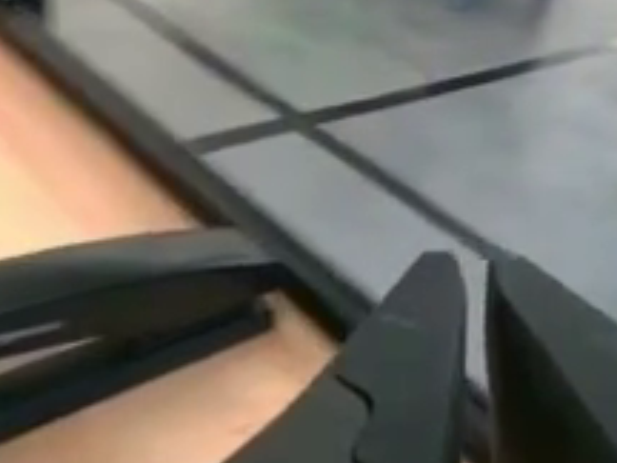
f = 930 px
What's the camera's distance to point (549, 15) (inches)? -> Approx. 141.0 inches
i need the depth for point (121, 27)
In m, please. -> Approx. 2.850 meters
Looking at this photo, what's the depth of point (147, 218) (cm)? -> Approx. 47.7 centimeters
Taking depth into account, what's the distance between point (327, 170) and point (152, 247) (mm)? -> Approx. 1932 millimeters
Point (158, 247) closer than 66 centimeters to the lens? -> Yes
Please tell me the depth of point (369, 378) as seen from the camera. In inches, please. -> Approx. 3.1 inches
